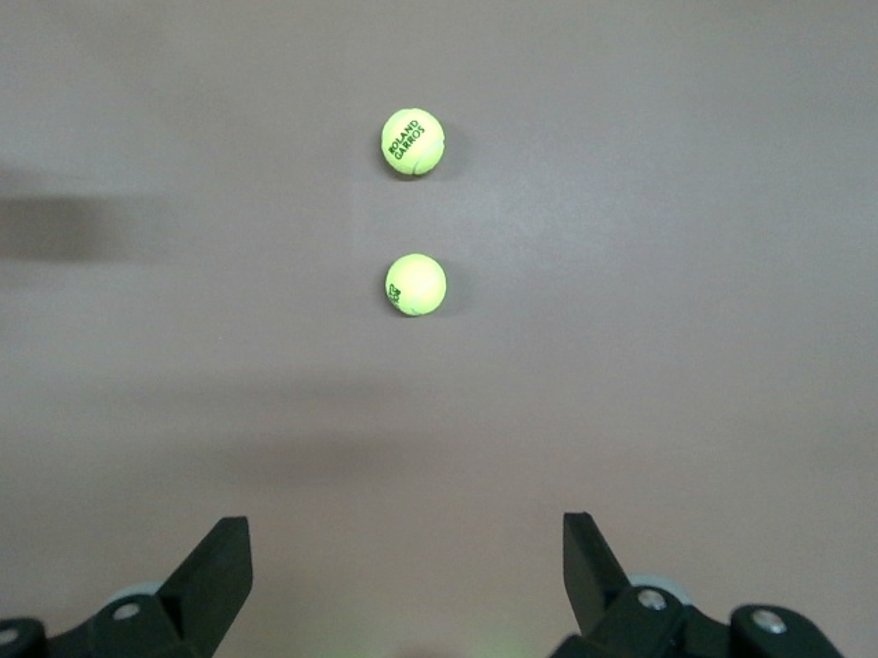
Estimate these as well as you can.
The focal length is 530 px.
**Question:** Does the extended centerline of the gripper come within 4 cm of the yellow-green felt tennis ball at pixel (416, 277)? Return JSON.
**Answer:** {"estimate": false}

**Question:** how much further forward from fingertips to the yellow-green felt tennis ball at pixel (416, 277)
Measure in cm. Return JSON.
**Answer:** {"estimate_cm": 41.5}

